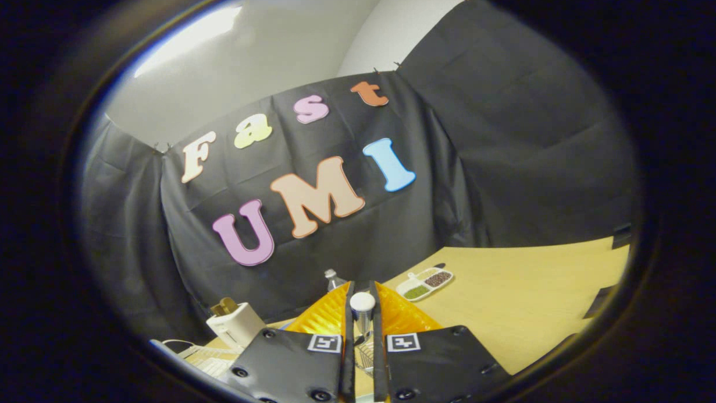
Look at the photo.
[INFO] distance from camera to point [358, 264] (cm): 81
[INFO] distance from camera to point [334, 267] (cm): 80
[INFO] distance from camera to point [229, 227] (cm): 80
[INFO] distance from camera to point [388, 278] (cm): 79
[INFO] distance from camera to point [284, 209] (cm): 84
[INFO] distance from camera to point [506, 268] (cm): 33
